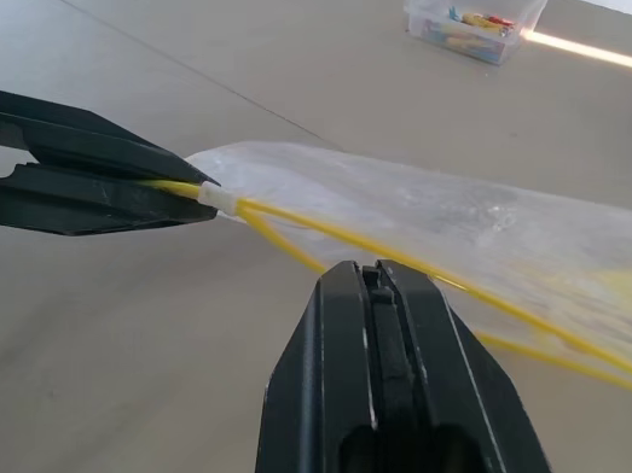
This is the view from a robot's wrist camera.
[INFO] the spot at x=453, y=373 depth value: 63 mm
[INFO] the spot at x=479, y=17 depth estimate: 427 mm
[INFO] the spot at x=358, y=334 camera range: 68 mm
